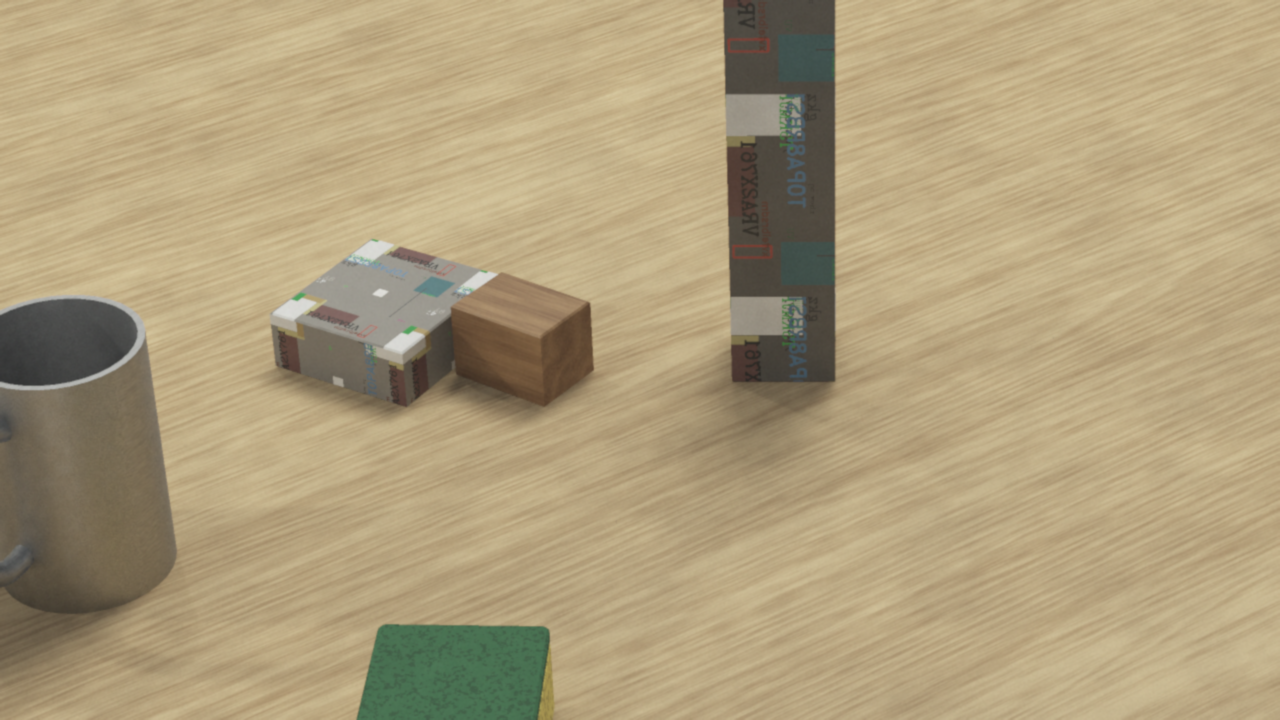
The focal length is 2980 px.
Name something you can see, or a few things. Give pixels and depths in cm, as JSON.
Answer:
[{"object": "box", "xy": [376, 322], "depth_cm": 135.7}]

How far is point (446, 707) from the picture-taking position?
109.9cm

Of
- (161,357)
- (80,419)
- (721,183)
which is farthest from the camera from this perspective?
(721,183)

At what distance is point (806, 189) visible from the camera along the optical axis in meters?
1.30

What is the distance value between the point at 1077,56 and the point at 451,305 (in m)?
0.44

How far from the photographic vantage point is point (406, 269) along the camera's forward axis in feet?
4.58

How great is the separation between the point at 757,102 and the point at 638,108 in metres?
0.32

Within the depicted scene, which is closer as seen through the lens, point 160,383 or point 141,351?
point 141,351

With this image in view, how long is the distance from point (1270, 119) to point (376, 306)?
0.50 m

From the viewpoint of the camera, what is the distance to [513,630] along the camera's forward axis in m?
1.14

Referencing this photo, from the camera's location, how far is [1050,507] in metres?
1.26

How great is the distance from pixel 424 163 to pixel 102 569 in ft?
1.31

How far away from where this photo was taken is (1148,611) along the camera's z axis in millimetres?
1199

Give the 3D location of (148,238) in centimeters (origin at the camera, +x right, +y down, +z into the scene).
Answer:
(-24.7, -6.1, 149.3)

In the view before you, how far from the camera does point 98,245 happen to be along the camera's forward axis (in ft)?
4.88

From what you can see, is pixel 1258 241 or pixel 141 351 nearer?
pixel 141 351

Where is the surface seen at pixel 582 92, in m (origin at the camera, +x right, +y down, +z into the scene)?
(-0.031, -0.145, 1.615)

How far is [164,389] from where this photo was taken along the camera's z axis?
1.37m
